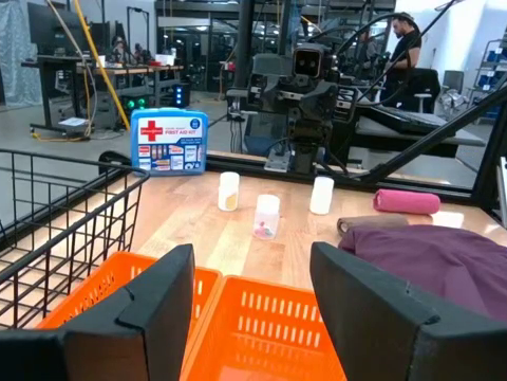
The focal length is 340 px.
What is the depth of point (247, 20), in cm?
112.6
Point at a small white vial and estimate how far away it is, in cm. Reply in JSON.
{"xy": [322, 188], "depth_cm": 59.0}
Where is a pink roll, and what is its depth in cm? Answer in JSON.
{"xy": [398, 201], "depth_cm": 62.1}
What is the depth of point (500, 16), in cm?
399.9
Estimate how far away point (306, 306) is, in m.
0.302
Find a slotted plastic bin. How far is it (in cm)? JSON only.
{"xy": [262, 340], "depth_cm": 31.7}
